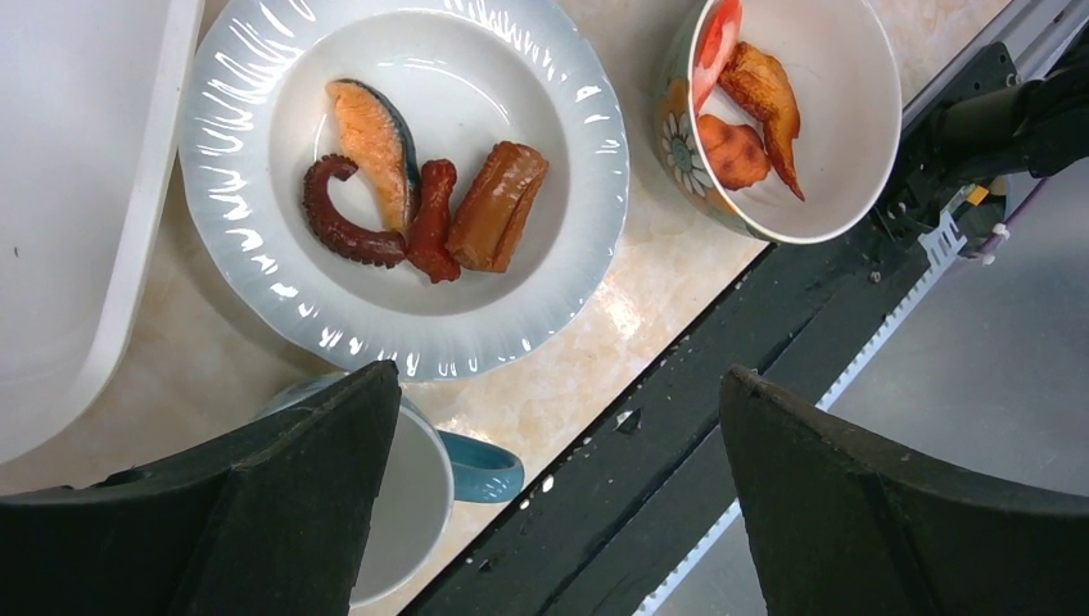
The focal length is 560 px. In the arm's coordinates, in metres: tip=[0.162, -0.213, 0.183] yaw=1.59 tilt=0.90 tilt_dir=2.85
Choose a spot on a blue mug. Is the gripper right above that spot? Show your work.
Blue mug: at (478, 466)
Where the gripper would land: (455, 340)
Offset right in the picture ≈ 0.003 m
Offset up in the picture ≈ -0.053 m
Picture right, in the arm's axes = (cos(yaw), sin(yaw)) = (cos(1.59), sin(1.59)) = (-0.019, 1.000)
Picture up, in the arm's axes = (-sin(yaw), cos(yaw)) = (-1.000, -0.019)
Move = offset right × picture right + offset up × picture up = 0.003 × (-0.019, 1.000) + (-0.053) × (-1.000, -0.019) = (0.053, 0.004) m
Target = tip + move = (0.162, -0.213) + (0.053, 0.004) = (0.215, -0.209) m
Distance to move = √(0.053² + 0.004²) = 0.053 m
Lined up (within 0.02 m)? 0.053 ≥ 0.02, so no
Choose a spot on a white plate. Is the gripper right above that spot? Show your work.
White plate: at (258, 76)
Where the gripper would land: (455, 340)
Offset right in the picture ≈ -0.087 m
Offset up in the picture ≈ 0.118 m
Picture right, in the arm's axes = (cos(yaw), sin(yaw)) = (cos(1.59), sin(1.59)) = (-0.019, 1.000)
Picture up, in the arm's axes = (-sin(yaw), cos(yaw)) = (-1.000, -0.019)
Move = offset right × picture right + offset up × picture up = -0.087 × (-0.019, 1.000) + 0.118 × (-1.000, -0.019) = (-0.116, -0.089) m
Target = tip + move = (0.162, -0.213) + (-0.116, -0.089) = (0.046, -0.302) m
Distance to move = √((-0.116)² + (-0.089)²) = 0.146 m
Lined up (within 0.02 m)? 0.146 ≥ 0.02, so no
